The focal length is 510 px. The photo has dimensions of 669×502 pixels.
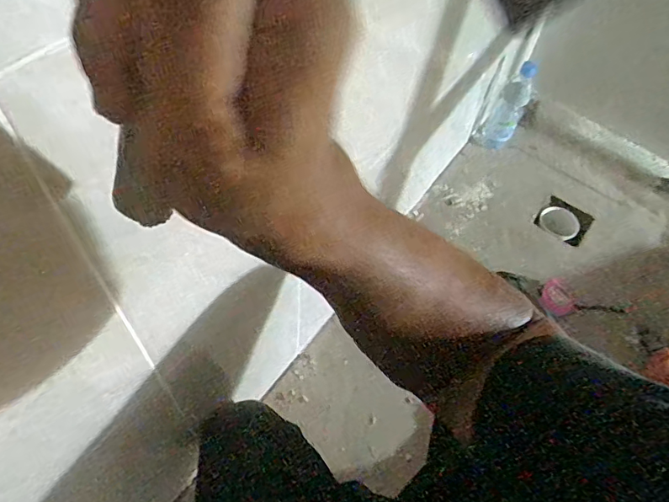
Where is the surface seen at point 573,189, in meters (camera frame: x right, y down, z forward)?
(0.595, -0.154, 1.266)

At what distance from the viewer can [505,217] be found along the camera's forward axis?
1186 millimetres

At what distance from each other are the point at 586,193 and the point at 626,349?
1.423ft

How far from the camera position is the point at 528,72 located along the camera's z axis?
44.92 inches

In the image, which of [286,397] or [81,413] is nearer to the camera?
[81,413]

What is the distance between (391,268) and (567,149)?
122.0 centimetres

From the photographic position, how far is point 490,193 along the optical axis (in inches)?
46.93

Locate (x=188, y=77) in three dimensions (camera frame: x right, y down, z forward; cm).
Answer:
(-3.9, -4.6, 13.6)

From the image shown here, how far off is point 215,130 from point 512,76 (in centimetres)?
117.6

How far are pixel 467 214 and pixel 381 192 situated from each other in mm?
383

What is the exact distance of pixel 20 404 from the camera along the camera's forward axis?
0.387 m

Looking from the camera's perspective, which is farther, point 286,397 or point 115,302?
point 286,397

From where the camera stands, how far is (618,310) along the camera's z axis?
1.032 meters

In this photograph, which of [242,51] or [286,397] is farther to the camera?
[286,397]

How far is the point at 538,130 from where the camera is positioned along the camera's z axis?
1.283m

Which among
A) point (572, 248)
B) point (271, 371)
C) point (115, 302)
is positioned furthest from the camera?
point (572, 248)

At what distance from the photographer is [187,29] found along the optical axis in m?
0.129

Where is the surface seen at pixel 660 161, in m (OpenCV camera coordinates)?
(0.852, -0.234, 1.330)

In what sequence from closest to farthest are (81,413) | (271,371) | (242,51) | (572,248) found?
(242,51) → (81,413) → (271,371) → (572,248)

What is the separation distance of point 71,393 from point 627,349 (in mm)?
978

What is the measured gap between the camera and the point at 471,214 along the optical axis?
1.166 m

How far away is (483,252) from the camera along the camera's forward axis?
1184mm

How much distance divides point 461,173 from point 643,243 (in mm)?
482
